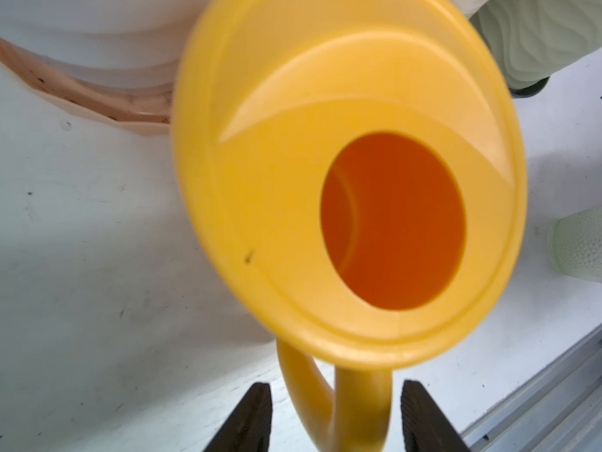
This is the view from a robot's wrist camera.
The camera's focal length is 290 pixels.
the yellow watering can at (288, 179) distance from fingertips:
7 centimetres
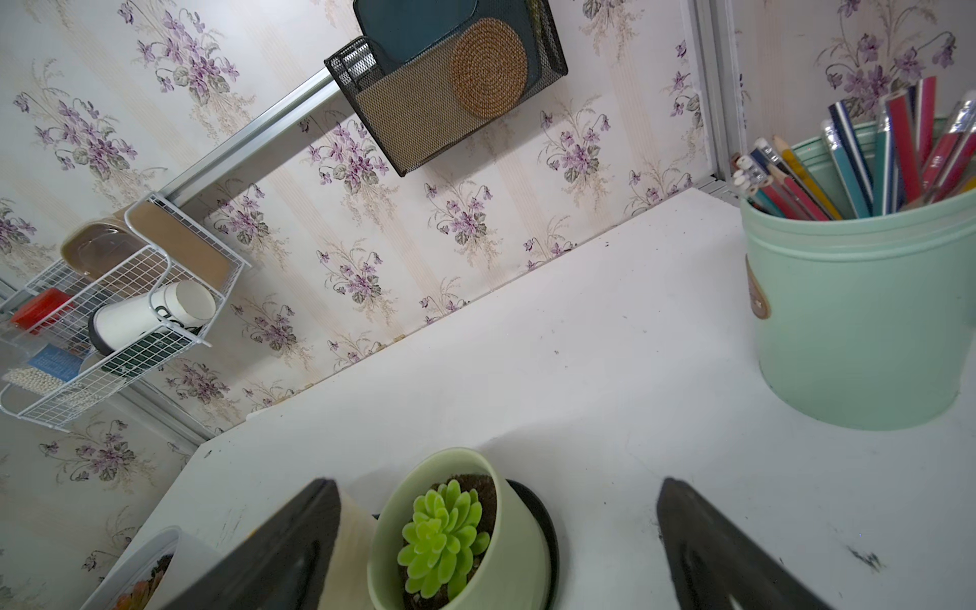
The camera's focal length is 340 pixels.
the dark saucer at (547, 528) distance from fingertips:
21 centimetres
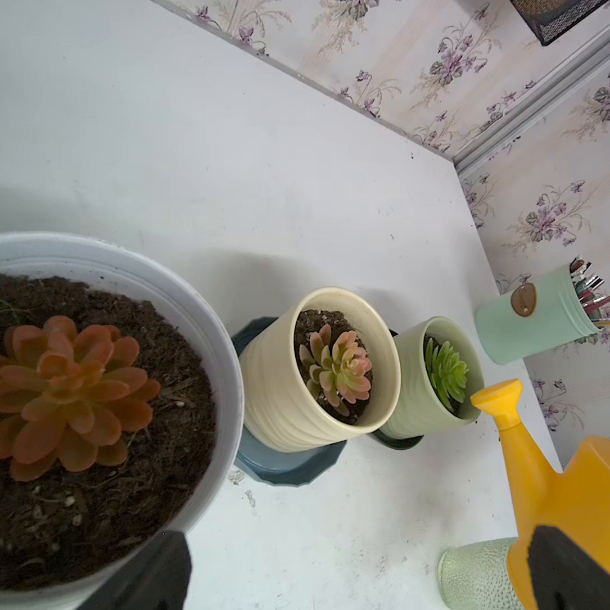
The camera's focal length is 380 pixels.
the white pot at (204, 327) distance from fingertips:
14 centimetres
